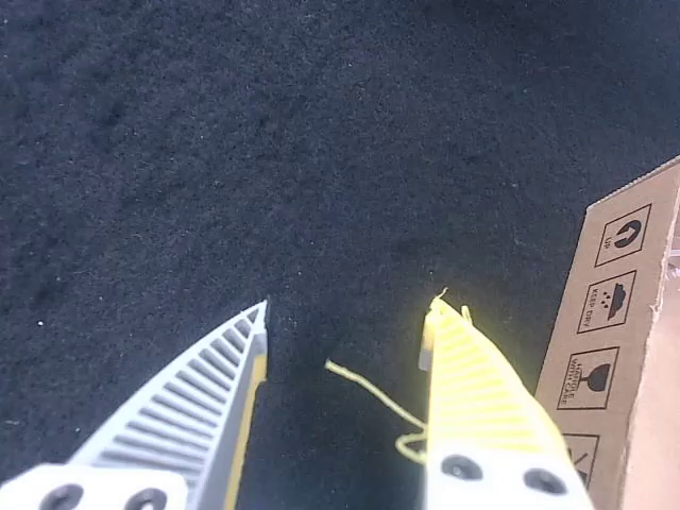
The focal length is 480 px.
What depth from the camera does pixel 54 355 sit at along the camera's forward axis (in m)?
0.15

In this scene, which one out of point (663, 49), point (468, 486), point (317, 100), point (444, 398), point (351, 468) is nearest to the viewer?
point (468, 486)

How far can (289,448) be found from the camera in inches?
6.42

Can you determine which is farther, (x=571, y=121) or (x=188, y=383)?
(x=571, y=121)

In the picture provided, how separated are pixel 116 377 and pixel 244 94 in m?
0.12

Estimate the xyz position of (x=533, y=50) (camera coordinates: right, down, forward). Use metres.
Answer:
(0.109, -0.104, 0.255)

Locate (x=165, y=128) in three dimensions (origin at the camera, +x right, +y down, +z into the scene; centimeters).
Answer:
(-6.3, -4.7, 18.8)

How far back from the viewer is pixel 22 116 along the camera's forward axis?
17.6 centimetres

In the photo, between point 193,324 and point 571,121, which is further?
point 571,121

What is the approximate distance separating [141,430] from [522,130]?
214 mm

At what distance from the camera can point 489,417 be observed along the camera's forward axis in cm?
9.2

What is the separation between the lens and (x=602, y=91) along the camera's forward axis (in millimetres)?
259

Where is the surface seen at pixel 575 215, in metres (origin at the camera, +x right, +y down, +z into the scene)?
(0.116, -0.016, 0.227)

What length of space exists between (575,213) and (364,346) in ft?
0.41

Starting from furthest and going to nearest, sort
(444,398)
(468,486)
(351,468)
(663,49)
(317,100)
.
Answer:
(663,49) > (317,100) > (351,468) > (444,398) > (468,486)

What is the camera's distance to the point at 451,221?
8.19 inches

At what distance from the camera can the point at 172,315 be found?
0.17 m

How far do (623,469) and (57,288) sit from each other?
0.592 ft

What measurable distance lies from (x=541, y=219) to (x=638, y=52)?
140mm

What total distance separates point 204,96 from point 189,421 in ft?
0.47

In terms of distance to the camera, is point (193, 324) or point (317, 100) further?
point (317, 100)

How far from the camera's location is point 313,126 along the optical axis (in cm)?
20.6

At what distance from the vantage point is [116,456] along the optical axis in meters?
0.08
